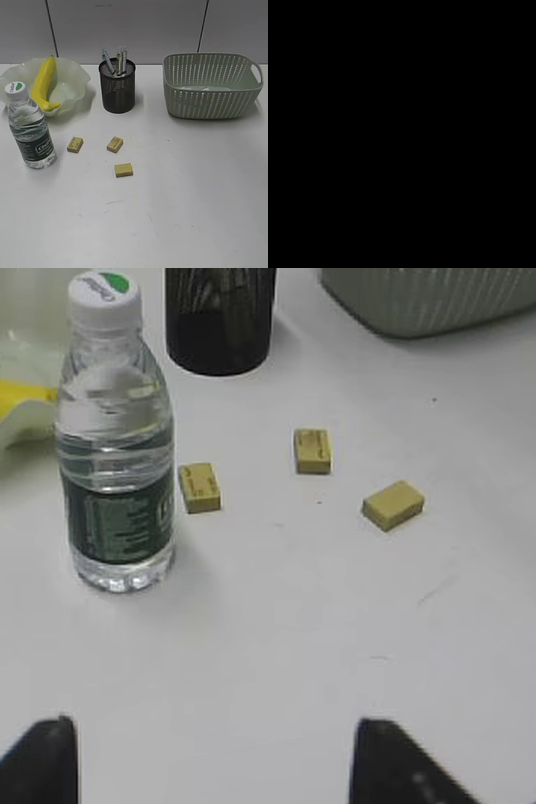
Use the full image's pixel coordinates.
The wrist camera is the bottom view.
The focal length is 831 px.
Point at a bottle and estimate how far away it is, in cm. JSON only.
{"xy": [114, 450], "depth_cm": 38.0}
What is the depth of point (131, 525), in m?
0.416
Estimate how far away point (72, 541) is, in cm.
44.4
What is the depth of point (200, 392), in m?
0.585
